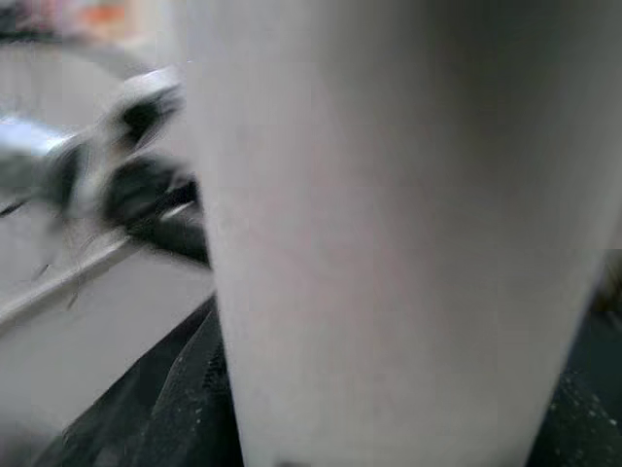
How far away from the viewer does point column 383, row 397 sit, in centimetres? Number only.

6.1

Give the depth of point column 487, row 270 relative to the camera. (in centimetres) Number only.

5.6

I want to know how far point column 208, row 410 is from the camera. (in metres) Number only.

0.064

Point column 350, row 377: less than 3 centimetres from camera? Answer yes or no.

no

